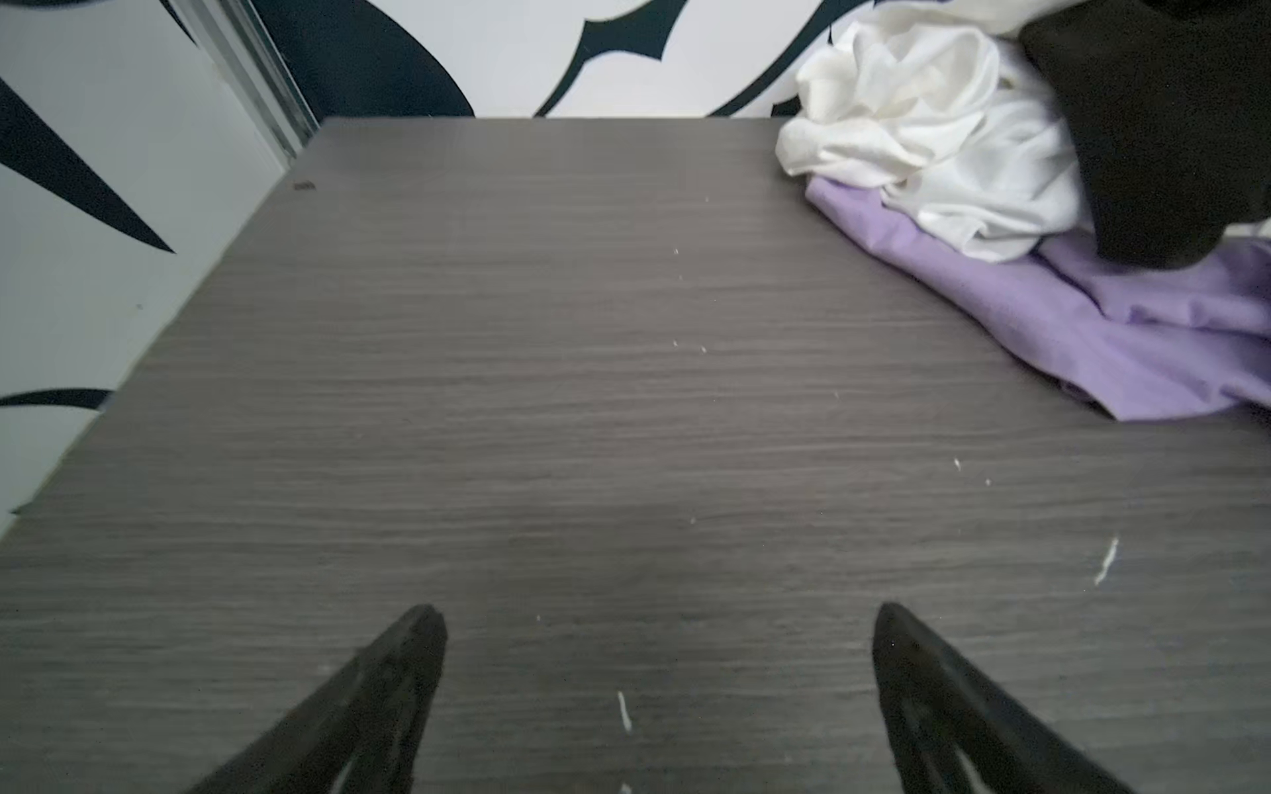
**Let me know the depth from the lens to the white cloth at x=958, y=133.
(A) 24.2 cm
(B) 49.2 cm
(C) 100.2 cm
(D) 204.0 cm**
A

